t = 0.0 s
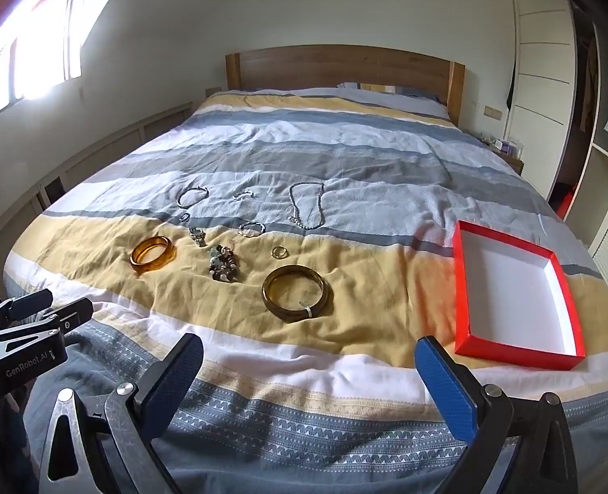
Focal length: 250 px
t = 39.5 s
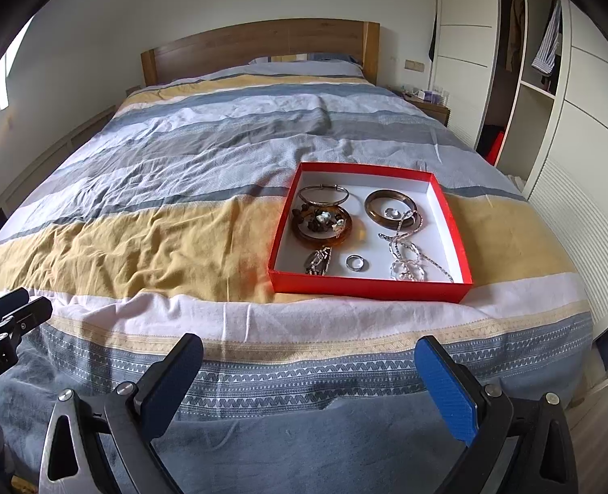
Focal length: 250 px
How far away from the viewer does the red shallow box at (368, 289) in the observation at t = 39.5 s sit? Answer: 0.222 metres
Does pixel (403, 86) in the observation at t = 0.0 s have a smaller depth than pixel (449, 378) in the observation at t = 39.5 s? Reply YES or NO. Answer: NO
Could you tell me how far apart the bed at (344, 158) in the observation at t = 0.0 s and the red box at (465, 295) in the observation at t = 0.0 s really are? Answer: 0.476 metres
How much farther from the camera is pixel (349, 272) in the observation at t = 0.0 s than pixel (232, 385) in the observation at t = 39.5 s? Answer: 0.128 metres
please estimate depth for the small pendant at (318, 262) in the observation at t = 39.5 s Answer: 0.267 metres
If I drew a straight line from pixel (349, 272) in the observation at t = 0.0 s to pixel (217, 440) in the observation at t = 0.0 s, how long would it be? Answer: 0.235 metres
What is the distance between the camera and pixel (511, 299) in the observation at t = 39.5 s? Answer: 0.207 metres
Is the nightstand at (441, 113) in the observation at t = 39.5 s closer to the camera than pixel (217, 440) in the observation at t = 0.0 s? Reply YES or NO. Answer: NO
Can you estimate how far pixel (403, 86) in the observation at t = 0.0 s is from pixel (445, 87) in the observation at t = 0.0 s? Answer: 0.333 metres
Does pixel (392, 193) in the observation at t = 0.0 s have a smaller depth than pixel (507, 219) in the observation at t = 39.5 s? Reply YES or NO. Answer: NO
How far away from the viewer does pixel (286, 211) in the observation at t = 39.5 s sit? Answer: 0.293 metres
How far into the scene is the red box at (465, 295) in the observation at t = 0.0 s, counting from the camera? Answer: 0.224 metres
